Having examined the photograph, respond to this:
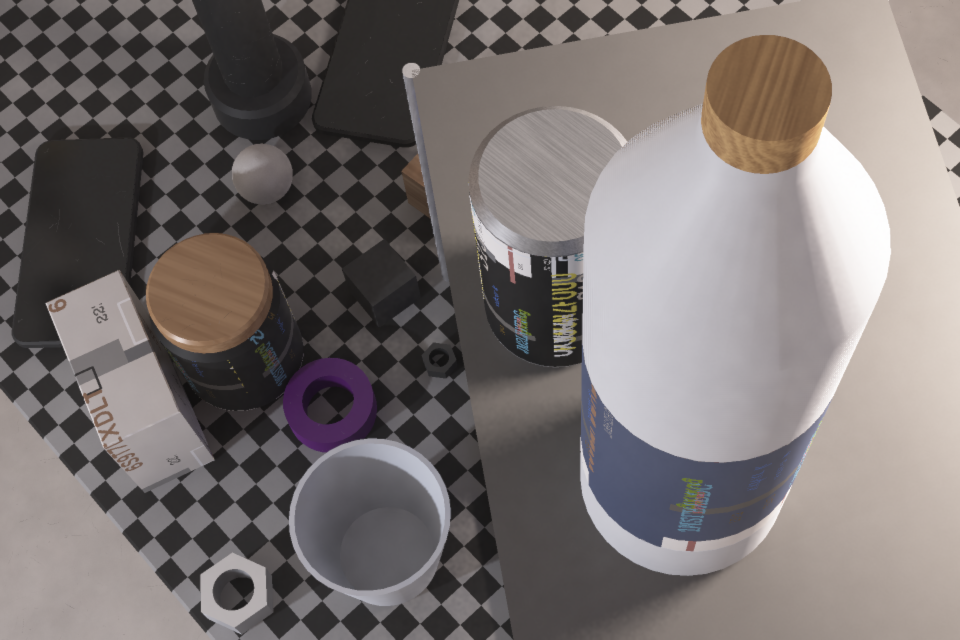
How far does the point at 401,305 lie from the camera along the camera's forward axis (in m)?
0.931

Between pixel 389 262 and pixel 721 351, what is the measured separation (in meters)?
0.531

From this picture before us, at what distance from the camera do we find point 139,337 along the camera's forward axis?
33.26 inches

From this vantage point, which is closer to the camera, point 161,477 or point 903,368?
point 903,368

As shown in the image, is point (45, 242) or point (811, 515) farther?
point (45, 242)

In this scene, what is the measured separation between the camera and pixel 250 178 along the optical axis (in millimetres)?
943

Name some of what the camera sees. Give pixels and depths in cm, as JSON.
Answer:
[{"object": "block", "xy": [381, 283], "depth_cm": 91.0}, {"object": "ball", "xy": [262, 174], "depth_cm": 94.3}]

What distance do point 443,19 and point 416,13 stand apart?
20 millimetres

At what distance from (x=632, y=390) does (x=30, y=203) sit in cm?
64.0

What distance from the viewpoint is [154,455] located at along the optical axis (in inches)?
33.81

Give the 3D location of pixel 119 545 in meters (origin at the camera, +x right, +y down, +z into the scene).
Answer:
(-0.396, 0.247, 1.602)

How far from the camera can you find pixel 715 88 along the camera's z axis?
35.2 centimetres

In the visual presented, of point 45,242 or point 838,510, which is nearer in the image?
point 838,510

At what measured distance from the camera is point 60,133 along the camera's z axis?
1008 mm

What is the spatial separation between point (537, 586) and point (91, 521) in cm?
109.9

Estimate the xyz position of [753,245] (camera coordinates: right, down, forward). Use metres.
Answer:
(0.071, -0.019, 0.378)

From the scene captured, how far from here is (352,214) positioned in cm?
96.9

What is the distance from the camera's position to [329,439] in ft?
2.908
